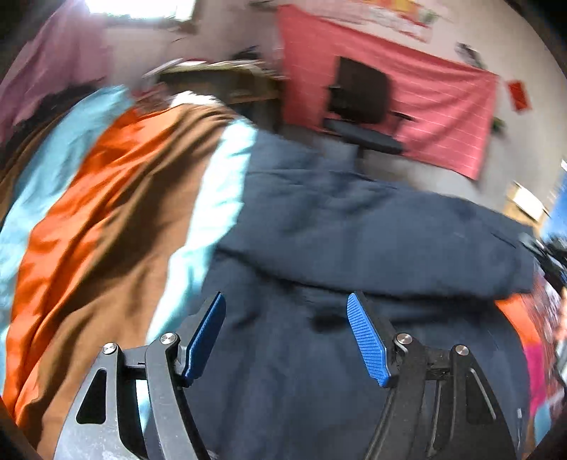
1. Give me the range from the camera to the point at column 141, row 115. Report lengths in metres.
0.417 m or so.
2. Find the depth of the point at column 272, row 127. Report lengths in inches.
Depth: 63.0 in.
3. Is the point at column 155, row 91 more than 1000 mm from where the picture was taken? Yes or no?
No.
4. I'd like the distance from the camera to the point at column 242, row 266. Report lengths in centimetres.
24.2 cm, roughly.
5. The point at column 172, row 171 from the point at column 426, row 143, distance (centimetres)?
That's roughly 180.0 cm.
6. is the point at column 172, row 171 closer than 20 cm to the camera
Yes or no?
No.
